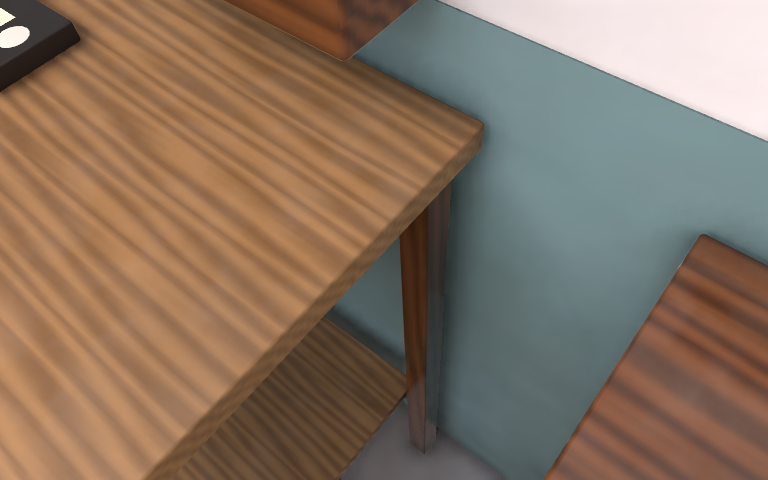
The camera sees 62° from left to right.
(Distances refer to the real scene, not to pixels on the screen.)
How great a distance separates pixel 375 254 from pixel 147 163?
222mm

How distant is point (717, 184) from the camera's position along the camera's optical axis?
461 mm

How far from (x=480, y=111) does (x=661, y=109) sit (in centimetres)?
16.7

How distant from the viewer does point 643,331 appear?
45.2cm

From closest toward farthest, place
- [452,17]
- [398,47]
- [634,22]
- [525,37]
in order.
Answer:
1. [634,22]
2. [525,37]
3. [452,17]
4. [398,47]

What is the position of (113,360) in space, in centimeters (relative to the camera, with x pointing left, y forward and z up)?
(19.4, 45.8, -8.6)

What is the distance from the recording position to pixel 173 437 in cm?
42.4

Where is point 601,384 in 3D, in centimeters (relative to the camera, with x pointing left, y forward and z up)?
(-26.1, 76.5, -17.3)

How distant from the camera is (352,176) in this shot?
1.792ft

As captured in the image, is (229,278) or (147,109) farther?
(147,109)

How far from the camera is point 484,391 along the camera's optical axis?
3.353ft

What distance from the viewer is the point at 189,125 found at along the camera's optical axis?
591 millimetres

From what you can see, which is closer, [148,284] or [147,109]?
[148,284]

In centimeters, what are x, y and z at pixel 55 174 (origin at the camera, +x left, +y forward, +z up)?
(29.0, 56.4, 5.8)

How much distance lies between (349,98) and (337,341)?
64.8cm

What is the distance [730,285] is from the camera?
1.539 ft

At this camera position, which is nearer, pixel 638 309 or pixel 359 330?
pixel 638 309

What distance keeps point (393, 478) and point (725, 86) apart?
1056 millimetres

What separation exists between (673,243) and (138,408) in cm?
43.3

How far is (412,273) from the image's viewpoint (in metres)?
0.749

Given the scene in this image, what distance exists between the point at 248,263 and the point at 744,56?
0.368m

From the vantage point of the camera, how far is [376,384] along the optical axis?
111.3 cm

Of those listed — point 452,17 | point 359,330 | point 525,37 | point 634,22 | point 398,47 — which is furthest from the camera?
point 359,330
